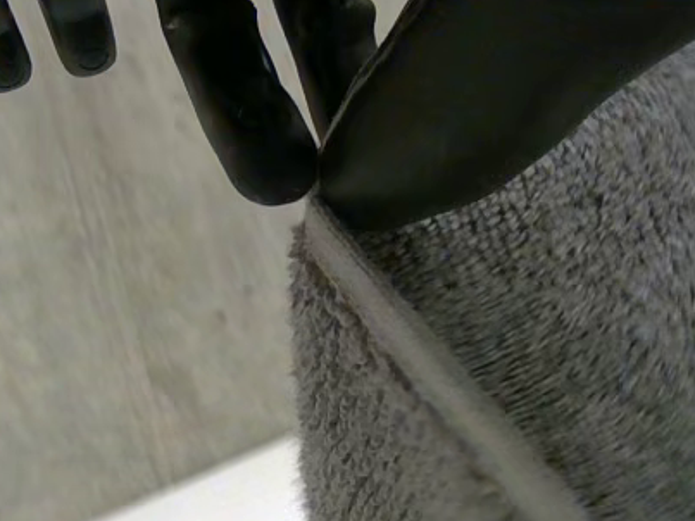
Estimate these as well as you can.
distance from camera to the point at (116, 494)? About 641 millimetres
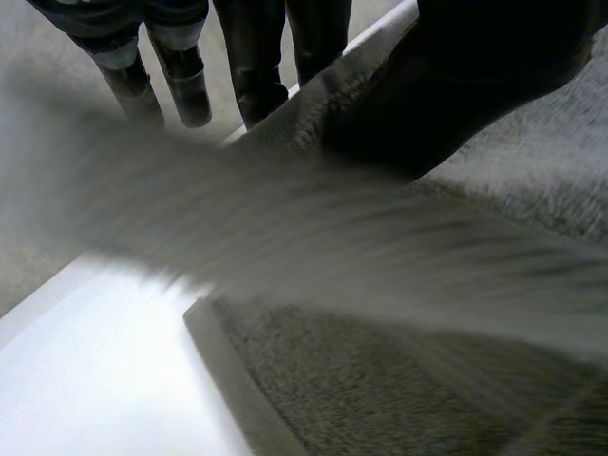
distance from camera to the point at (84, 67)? About 497 millimetres
